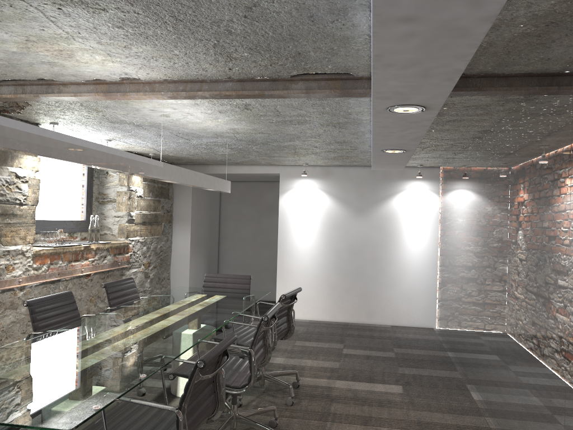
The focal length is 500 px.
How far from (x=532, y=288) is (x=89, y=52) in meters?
2.59

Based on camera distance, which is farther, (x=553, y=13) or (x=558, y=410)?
(x=558, y=410)

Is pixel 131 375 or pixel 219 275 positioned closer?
pixel 131 375

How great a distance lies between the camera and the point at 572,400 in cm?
215

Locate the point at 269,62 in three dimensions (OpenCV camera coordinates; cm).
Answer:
(-8, -74, 240)

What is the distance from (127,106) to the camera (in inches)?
137

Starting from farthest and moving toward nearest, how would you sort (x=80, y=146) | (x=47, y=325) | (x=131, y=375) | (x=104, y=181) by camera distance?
(x=104, y=181)
(x=47, y=325)
(x=80, y=146)
(x=131, y=375)

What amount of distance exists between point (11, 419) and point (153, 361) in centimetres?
75

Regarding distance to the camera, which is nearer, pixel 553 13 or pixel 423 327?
pixel 553 13

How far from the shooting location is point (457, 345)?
4.98 metres

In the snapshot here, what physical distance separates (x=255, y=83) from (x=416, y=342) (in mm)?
4154

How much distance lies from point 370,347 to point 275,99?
3379 mm

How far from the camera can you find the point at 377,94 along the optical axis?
7.92ft

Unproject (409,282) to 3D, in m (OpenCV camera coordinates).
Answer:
(1.65, 0.91, 6.67)

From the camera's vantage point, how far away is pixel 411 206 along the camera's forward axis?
668cm

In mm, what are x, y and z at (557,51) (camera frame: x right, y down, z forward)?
(1161, -701, 2125)

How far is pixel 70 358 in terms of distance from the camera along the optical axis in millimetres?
2344

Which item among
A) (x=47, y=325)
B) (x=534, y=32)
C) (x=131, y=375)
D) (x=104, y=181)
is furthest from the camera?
(x=104, y=181)

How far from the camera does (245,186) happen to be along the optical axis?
8481mm

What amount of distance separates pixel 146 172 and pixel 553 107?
88.6 inches

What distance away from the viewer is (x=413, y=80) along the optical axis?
2158 millimetres

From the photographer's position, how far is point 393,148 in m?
4.13

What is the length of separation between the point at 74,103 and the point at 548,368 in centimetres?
331
